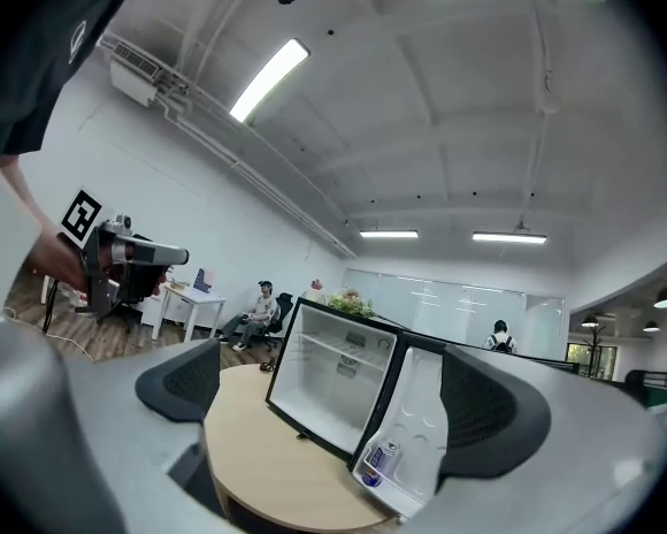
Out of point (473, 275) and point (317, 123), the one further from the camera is point (473, 275).
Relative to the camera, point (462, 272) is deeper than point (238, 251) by sixty-eight centimetres.
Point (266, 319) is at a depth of three hundred fifteen centimetres.
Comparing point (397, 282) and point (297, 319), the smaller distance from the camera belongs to point (297, 319).
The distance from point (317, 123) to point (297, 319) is three hundred twenty-one centimetres.
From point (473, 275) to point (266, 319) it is four hundred seventy-four centimetres.
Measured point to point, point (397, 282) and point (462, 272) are one hundred sixty-eight centimetres apart.
